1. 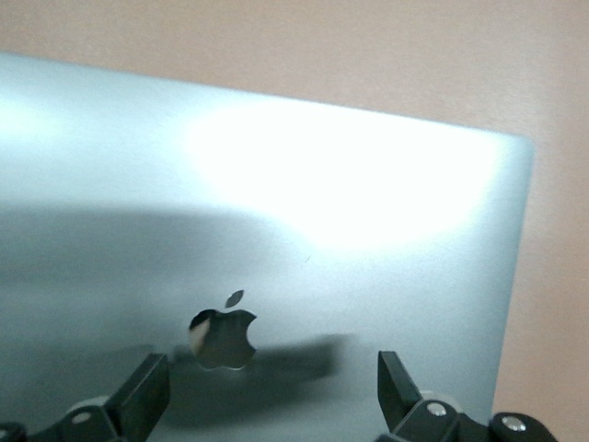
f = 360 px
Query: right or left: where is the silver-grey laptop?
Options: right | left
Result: left
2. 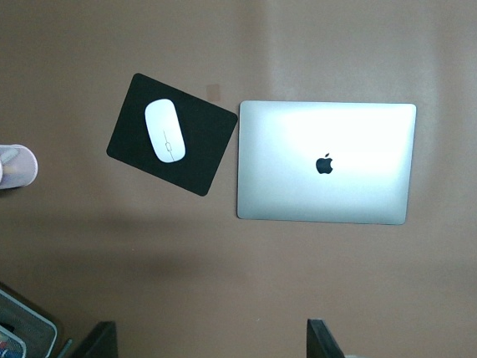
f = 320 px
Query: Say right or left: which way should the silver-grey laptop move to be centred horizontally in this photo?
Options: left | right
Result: left
